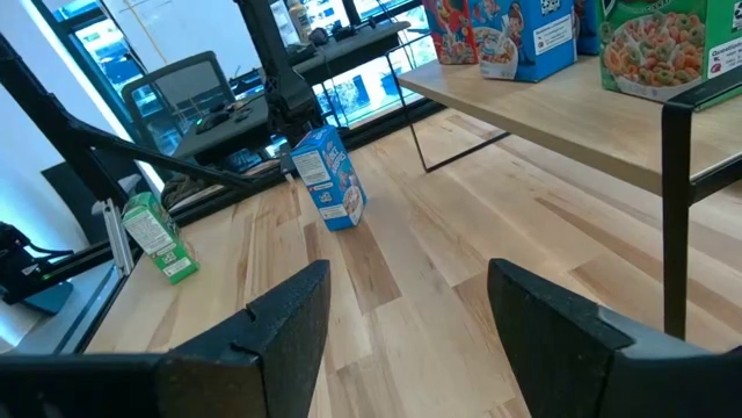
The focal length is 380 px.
<question>Would moving the gripper 27 inches in its pointing direction leave it still before the blue cereal box at (320, 158)? Answer yes or no.</question>
<answer>No</answer>
<question>In which lateral direction, left or right, does the blue cereal box at (320, 158) sit relative to the gripper?</question>
<answer>Left</answer>
